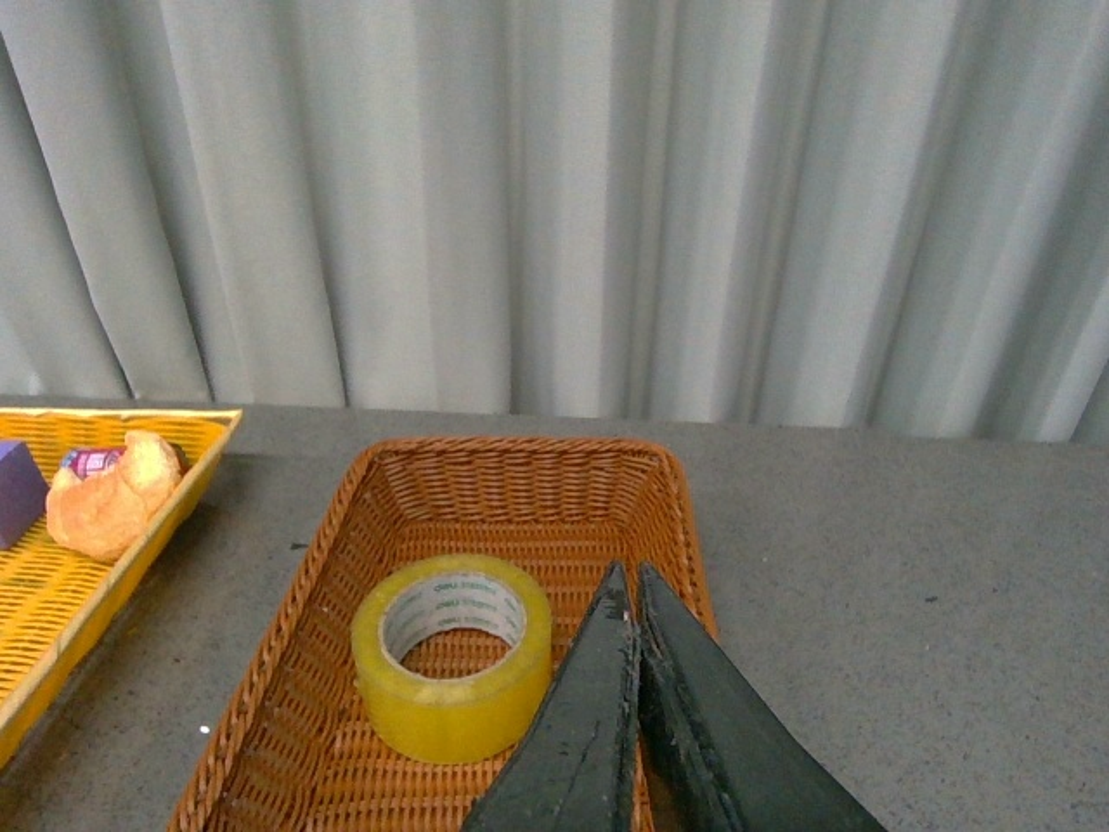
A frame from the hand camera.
Query: check: width of the wide yellowish translucent tape roll seen at [437, 720] < 8.8in?
A: No
B: Yes
Result: B
Query: Which of the yellow basket seen at [59, 597] and the wide yellowish translucent tape roll seen at [437, 720] is at the front, depth-wise?
A: the wide yellowish translucent tape roll
B: the yellow basket
Result: A
Query: At what distance from the camera does the brown basket seen at [295, 758] appear?
A: 14in
B: 4in
C: 7in
D: 28in
Result: A
